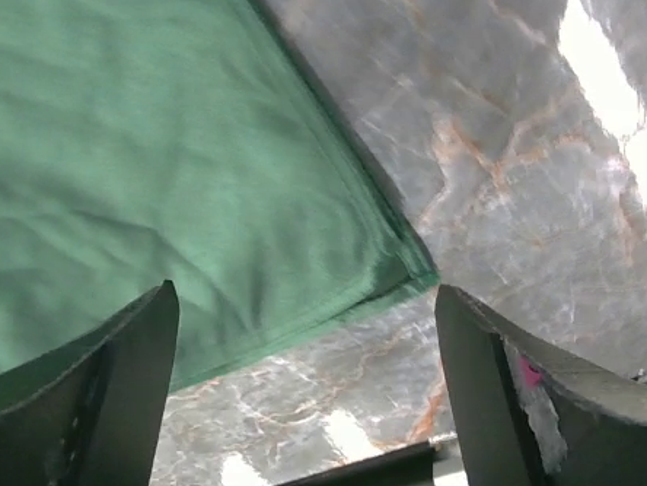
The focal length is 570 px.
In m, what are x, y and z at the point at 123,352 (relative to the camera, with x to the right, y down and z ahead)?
(-0.038, 0.020, 0.107)

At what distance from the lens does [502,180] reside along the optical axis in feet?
0.591

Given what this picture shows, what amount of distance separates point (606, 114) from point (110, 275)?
194 mm

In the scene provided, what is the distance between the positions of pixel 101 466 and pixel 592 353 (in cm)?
17.2

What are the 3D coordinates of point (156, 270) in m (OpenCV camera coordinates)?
(-0.068, 0.011, 0.232)

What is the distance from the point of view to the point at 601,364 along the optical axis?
0.678ft

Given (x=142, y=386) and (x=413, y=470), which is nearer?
(x=142, y=386)

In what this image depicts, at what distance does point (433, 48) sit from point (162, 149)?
0.100 metres

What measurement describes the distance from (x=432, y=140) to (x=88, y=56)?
0.120 metres

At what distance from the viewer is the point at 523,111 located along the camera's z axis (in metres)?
0.168

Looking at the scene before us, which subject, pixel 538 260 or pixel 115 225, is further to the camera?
pixel 115 225

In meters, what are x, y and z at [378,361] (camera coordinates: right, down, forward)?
(0.022, 0.047, 0.229)

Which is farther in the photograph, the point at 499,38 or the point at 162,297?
the point at 499,38

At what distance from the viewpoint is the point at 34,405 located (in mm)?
76

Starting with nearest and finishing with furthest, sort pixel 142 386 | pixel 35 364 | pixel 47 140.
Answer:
pixel 35 364
pixel 142 386
pixel 47 140

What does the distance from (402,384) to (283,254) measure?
0.239ft

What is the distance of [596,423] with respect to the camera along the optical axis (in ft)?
0.225

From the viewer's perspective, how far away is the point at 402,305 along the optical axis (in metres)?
0.213

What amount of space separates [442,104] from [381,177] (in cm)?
3.1

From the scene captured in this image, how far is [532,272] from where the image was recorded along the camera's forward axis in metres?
0.194

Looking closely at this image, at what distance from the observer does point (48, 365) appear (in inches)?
3.63

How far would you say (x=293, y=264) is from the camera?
0.704 ft

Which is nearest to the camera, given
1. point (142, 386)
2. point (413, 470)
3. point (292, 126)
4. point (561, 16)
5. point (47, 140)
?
point (142, 386)
